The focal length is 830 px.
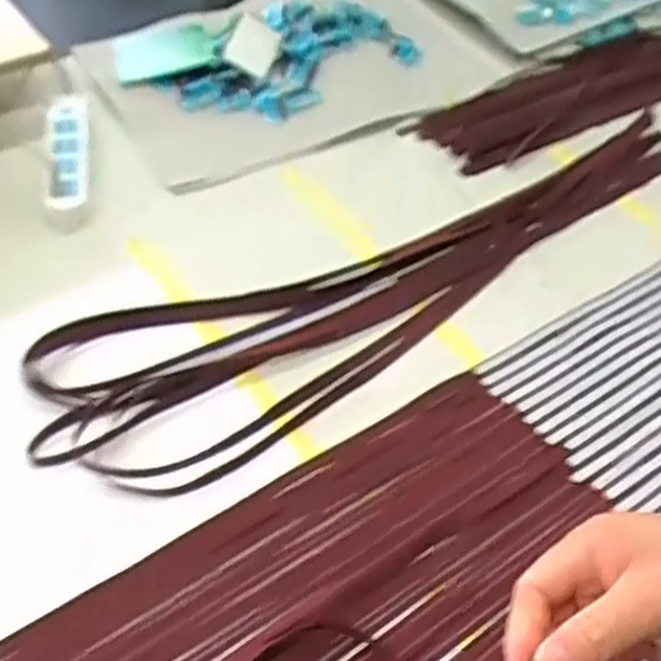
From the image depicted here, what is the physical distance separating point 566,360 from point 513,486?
0.646 feet

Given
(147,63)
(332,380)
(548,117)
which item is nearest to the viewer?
(332,380)

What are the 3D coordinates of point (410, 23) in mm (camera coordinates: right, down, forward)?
(147, -561, 1552)

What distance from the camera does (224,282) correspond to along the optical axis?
3.738 feet

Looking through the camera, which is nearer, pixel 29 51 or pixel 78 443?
pixel 78 443

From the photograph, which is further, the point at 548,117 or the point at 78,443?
the point at 548,117

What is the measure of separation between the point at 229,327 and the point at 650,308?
504mm

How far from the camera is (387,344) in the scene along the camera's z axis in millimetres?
946

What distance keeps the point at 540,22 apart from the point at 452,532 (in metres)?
1.04

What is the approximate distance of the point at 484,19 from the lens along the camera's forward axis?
1407mm

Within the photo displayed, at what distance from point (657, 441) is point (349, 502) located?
0.33 m

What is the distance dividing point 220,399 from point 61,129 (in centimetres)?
45.8

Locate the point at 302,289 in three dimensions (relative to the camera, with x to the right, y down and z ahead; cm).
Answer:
(-3.2, -4.6, 94.9)

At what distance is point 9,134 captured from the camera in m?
1.15

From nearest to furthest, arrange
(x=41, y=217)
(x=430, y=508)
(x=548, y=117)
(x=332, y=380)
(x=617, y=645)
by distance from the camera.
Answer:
(x=617, y=645)
(x=430, y=508)
(x=332, y=380)
(x=41, y=217)
(x=548, y=117)

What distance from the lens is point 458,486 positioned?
2.598 ft

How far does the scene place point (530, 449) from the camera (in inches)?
32.85

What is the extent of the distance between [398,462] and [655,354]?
344 mm

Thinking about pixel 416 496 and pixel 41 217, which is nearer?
pixel 416 496

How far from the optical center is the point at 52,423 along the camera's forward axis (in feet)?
2.67

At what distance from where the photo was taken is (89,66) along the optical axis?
1.21 m

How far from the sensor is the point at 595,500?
31.36 inches

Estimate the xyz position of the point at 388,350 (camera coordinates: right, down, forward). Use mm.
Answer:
(65, 23, 936)
